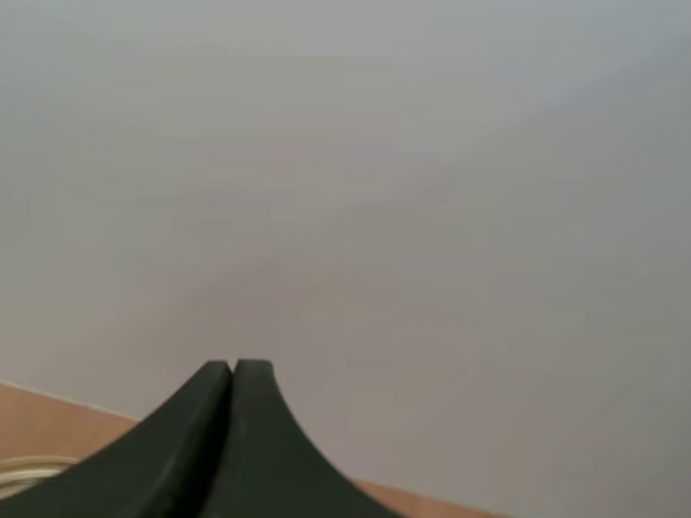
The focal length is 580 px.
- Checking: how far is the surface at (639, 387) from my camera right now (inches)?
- It's roughly 18.7 inches from the lens.
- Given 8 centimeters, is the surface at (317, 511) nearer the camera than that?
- Yep.
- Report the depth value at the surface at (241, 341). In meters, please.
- Around 0.519 meters.
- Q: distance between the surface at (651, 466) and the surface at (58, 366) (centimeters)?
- Roughly 54.5 centimeters in a straight line.
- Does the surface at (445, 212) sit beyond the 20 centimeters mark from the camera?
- Yep.
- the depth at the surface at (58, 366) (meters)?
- Looks like 0.567 meters.
